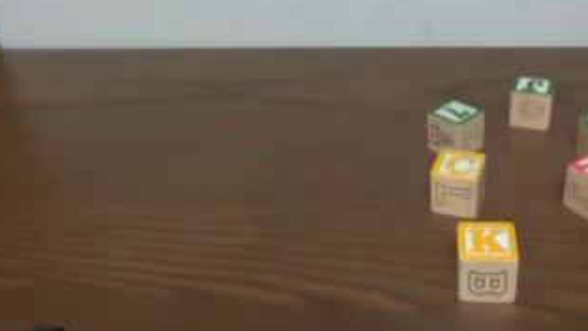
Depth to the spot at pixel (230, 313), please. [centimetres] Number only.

33.5

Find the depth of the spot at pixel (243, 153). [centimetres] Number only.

47.5

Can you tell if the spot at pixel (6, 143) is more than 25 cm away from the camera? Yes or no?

yes

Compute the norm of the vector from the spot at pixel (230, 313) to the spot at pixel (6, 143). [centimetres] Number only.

30.3

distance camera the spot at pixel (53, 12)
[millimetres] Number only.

699

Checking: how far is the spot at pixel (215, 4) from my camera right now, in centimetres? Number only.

64.3

